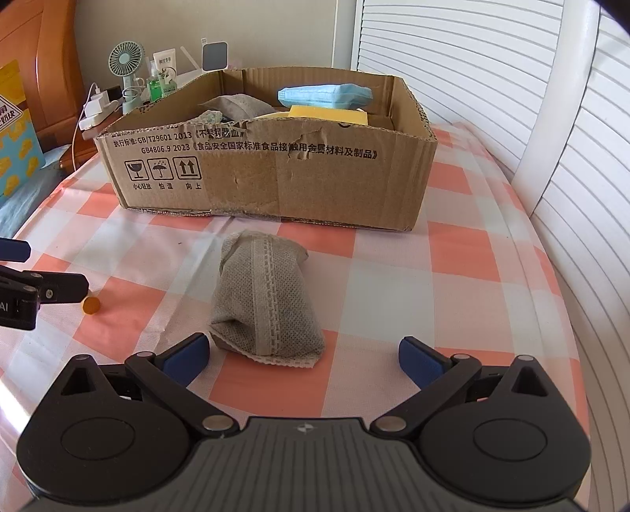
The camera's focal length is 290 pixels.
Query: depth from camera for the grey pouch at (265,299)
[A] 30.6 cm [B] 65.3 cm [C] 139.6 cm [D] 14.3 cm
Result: D
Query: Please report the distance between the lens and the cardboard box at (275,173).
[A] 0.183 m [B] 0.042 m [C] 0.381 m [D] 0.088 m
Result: A
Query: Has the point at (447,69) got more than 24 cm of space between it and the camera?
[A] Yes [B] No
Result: A
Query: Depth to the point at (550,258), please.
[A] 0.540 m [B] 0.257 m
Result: B
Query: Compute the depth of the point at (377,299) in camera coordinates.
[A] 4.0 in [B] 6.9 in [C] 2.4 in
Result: B
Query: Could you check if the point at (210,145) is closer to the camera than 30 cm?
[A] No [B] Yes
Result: B
